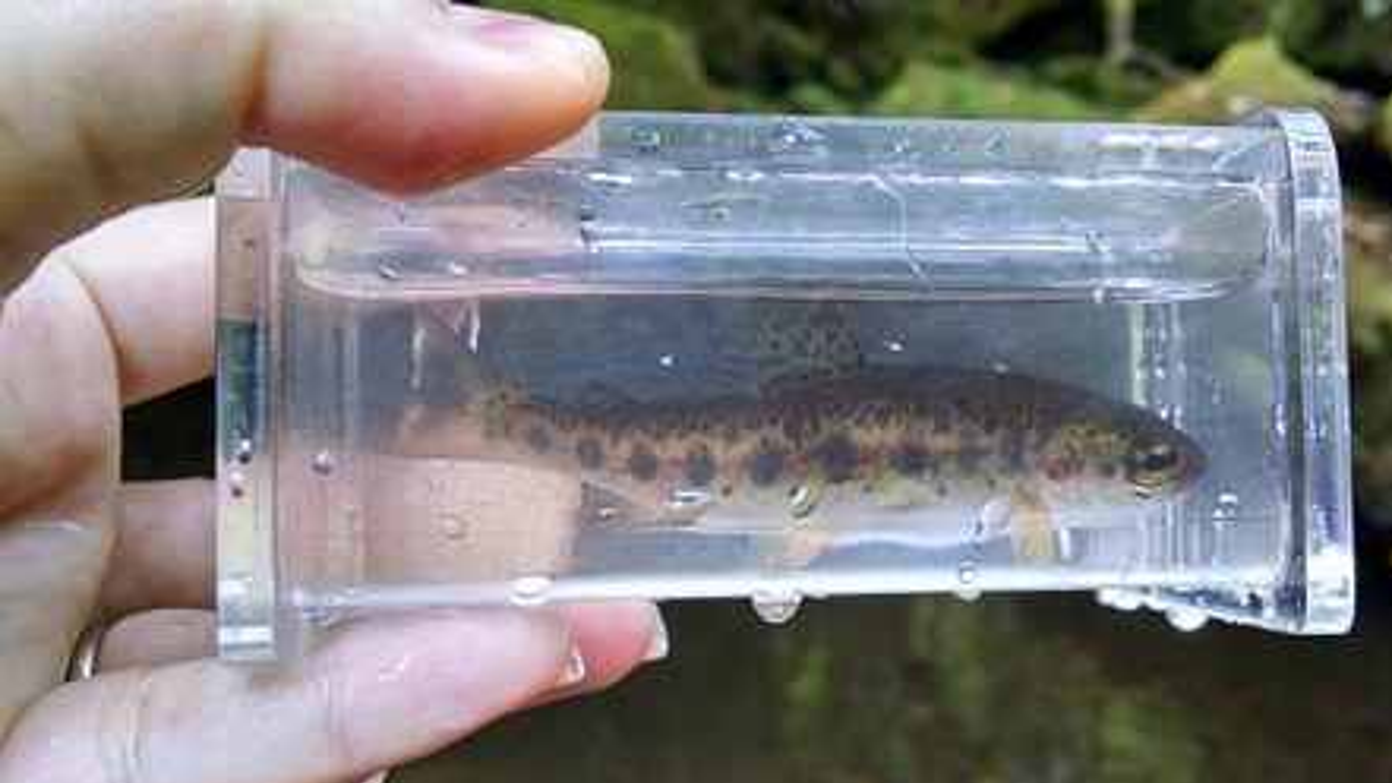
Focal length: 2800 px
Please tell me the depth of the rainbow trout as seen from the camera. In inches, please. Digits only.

11.3

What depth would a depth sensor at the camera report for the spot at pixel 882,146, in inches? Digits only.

11.3

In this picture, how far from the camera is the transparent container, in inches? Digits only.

11.2

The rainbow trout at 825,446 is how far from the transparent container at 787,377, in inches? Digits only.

0.3

